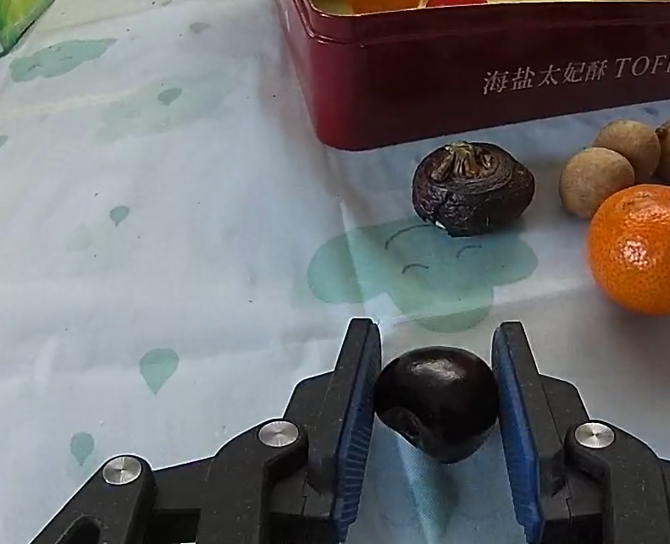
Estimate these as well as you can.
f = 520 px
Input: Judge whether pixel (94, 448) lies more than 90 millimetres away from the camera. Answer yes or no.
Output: yes
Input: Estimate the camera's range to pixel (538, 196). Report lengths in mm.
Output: 162
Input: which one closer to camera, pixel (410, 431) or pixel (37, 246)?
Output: pixel (410, 431)
